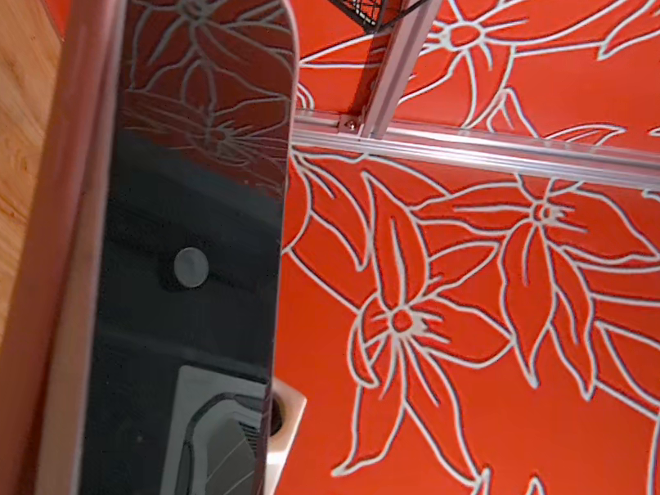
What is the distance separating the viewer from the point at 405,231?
0.772 meters

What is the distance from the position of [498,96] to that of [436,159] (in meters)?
0.114

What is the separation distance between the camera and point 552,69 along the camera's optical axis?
26.70 inches

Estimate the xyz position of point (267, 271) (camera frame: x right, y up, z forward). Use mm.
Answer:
(-15, -5, 123)

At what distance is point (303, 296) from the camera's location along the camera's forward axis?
723 mm

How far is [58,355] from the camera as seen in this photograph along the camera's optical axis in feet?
0.248

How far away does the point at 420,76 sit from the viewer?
69.8 cm

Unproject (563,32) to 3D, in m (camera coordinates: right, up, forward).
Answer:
(0.229, 0.200, 0.625)

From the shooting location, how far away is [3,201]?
0.510m

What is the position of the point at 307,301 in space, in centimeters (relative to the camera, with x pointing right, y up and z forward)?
(-3.3, -6.8, 72.2)

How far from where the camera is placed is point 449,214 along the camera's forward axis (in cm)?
78.9

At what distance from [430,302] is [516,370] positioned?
0.132m

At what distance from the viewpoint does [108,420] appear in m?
0.079

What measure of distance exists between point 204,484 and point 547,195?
2.594 ft

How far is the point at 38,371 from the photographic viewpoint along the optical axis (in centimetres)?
7.5

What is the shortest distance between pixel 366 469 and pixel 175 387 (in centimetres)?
62.0

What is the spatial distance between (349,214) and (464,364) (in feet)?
0.772
